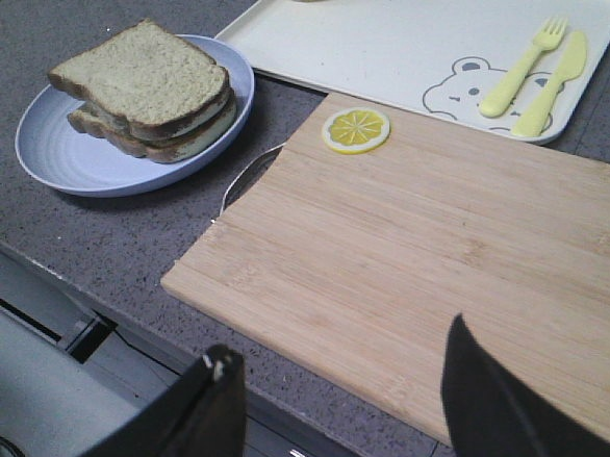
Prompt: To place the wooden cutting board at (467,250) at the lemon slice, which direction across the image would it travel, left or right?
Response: left

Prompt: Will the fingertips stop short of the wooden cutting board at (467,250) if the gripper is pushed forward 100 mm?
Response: yes

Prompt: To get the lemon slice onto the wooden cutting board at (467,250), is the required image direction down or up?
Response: down

